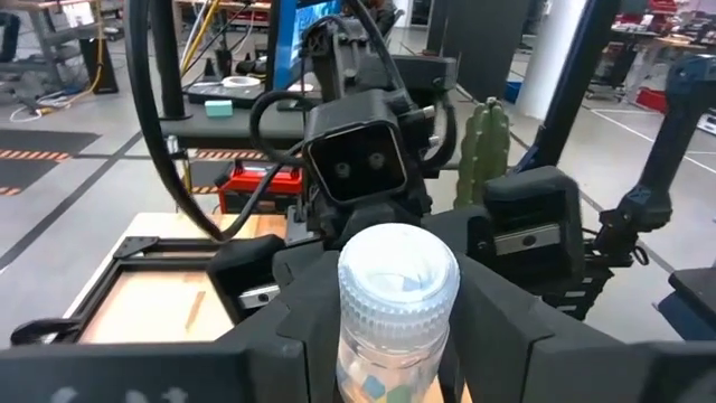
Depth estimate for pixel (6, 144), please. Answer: about 265 cm
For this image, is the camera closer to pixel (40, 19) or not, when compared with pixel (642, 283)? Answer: no
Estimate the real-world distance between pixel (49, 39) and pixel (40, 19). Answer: about 18 cm
